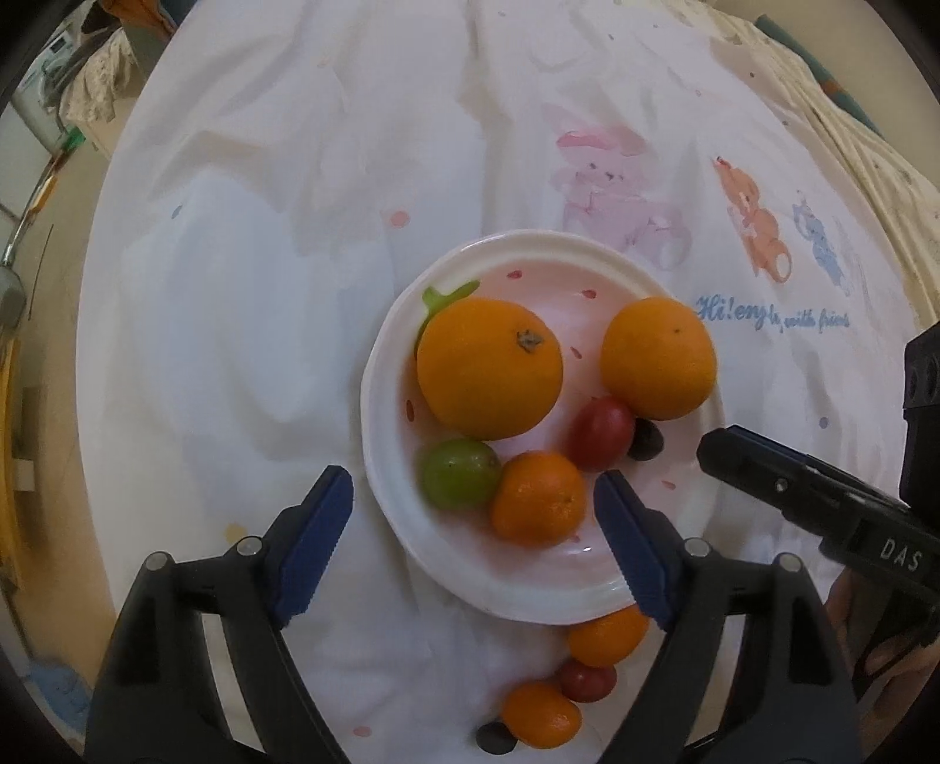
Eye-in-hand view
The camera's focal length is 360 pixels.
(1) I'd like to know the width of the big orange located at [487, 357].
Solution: About 0.059 metres across.
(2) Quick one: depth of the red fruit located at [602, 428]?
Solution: 0.160 metres or so.
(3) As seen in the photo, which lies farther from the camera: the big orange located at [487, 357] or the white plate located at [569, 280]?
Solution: The white plate, it's more distant.
